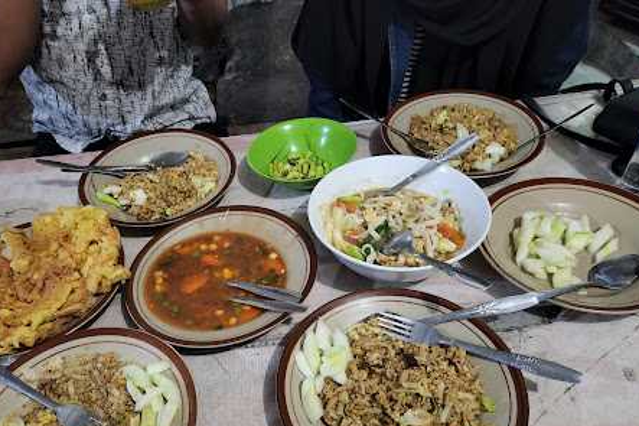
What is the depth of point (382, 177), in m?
0.606
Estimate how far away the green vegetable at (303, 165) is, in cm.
69.5
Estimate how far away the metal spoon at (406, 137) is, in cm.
70.0
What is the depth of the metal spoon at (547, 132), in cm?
68.8
